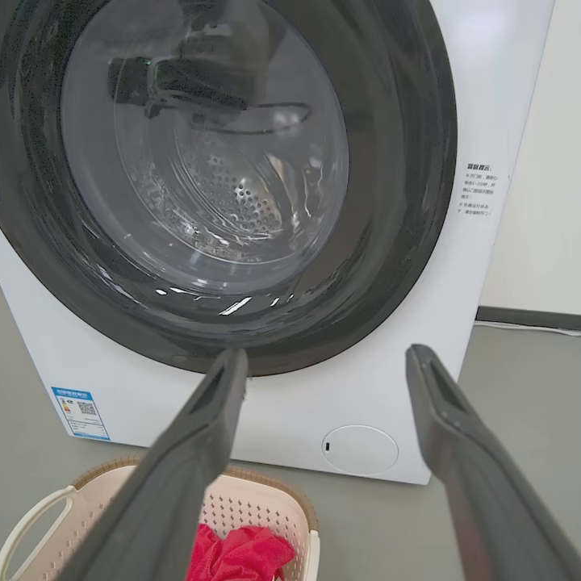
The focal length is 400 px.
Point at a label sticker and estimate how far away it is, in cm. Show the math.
Position in the image: (479, 180)
Opposite edges: (473, 215), (482, 163)
Apparent size = sqrt((482 - 473)^2 + (215 - 163)^2) = 53 px
True size: about 4.7 cm
Depth = focal length * true size / apparent size = 400 * 4.7 / 53 = 35.5 cm
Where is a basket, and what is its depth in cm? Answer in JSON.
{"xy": [250, 499], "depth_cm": 47.8}
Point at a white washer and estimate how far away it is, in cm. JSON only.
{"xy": [369, 144], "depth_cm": 35.2}
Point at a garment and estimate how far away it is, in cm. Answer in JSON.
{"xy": [243, 558], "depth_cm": 42.7}
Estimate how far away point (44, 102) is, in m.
0.388
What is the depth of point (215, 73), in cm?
38.0
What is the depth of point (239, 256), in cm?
46.8
